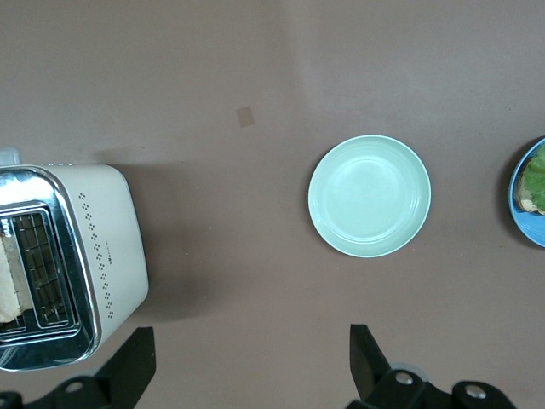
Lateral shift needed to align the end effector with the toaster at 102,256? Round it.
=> Just about 22 centimeters to the left.
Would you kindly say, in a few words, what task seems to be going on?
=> Preparing a sandwich or toast
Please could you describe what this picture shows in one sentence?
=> Seen from above, a white and silver toaster holding bread sits at the left of a plain greyish surface, with an empty pale green plate right of centre, a blue plate with bread and a green leaf at the right edge, and two black gripper fingers at the bottom.
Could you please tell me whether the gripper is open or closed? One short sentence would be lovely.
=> The gripper is open.
